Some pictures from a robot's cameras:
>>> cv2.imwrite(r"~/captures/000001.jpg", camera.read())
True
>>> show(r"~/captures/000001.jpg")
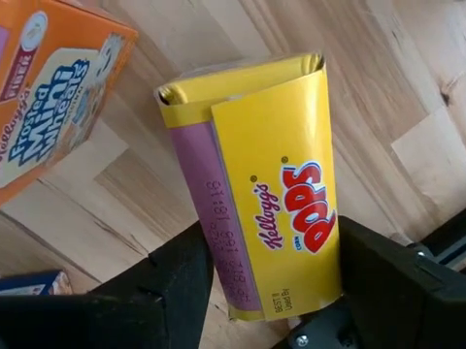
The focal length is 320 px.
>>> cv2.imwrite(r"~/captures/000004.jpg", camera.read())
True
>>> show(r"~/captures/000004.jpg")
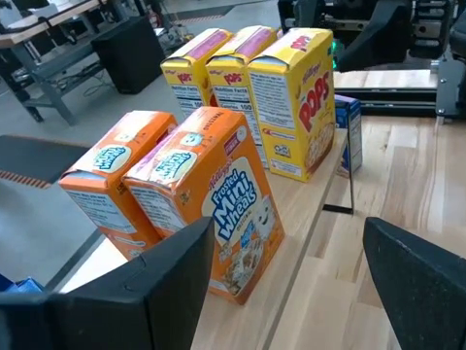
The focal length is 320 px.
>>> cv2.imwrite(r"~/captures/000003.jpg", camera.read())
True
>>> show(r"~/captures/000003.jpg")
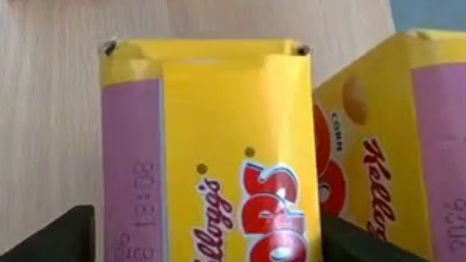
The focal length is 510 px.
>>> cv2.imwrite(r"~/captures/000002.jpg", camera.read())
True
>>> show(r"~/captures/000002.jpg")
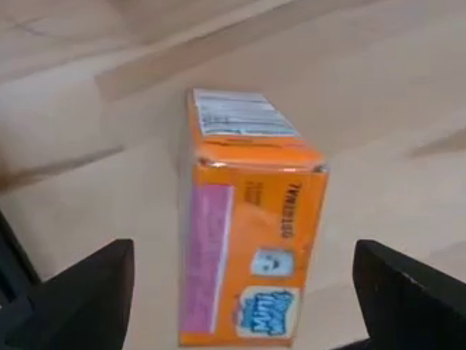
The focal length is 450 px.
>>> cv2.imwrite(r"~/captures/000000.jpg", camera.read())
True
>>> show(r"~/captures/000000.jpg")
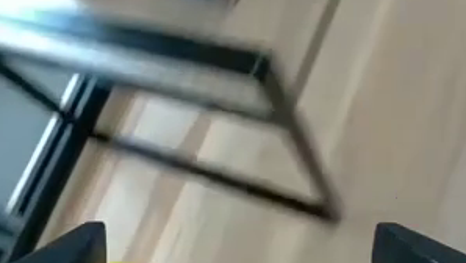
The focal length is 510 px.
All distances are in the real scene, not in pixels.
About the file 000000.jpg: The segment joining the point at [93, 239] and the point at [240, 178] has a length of 0.24m.
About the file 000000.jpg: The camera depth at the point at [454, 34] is 0.33m.
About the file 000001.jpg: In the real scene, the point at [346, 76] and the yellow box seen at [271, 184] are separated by 0.15m, point to point.
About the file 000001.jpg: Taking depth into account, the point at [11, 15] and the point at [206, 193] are 0.05m apart.
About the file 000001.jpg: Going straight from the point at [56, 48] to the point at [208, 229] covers 0.07m.
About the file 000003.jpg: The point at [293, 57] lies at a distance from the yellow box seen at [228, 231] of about 0.03m.
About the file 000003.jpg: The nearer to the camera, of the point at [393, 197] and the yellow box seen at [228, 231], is the yellow box seen at [228, 231].
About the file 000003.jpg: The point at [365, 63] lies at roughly 0.12m from the camera.
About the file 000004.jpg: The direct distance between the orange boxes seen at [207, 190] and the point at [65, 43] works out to 3.93m.
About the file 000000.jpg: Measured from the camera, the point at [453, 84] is 0.32m away.
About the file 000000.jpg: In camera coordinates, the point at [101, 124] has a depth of 0.39m.
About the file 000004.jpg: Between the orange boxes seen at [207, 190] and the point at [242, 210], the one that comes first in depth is the orange boxes seen at [207, 190].
